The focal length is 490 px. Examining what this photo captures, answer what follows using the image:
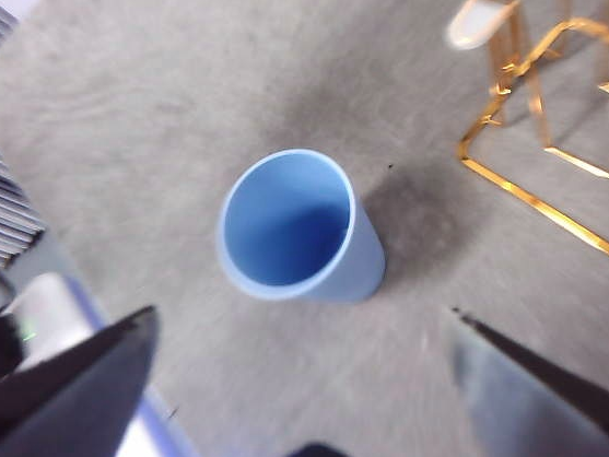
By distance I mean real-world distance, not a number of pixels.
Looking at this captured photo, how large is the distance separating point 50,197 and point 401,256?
369 millimetres

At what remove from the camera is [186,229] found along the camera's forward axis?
1.396ft

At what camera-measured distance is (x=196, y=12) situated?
505 mm

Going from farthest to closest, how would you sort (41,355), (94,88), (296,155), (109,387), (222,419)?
(94,88) → (41,355) → (222,419) → (296,155) → (109,387)

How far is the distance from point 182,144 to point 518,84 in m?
0.287

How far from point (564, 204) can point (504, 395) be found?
240 millimetres

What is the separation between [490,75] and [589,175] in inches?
3.96

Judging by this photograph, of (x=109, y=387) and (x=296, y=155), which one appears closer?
(x=109, y=387)

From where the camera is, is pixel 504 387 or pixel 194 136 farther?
pixel 194 136

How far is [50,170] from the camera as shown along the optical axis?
520mm

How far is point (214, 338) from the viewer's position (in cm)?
38.1

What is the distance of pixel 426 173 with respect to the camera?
13.85 inches

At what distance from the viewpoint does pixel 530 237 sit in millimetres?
310

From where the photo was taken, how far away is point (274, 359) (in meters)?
0.356

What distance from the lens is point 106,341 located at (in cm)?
10.5

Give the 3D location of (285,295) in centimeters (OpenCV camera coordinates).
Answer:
(-0.9, 3.4, 25.0)

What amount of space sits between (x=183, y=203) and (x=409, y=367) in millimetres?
238

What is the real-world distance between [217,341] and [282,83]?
22.5cm

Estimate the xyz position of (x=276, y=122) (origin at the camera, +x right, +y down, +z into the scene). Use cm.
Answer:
(-2.4, -9.0, 42.1)

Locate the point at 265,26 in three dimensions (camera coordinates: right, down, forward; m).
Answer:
(-0.037, -0.189, 0.460)

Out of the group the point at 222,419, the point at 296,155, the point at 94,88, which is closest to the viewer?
the point at 296,155

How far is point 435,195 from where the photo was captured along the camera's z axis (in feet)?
1.129

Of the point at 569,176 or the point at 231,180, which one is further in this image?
the point at 231,180
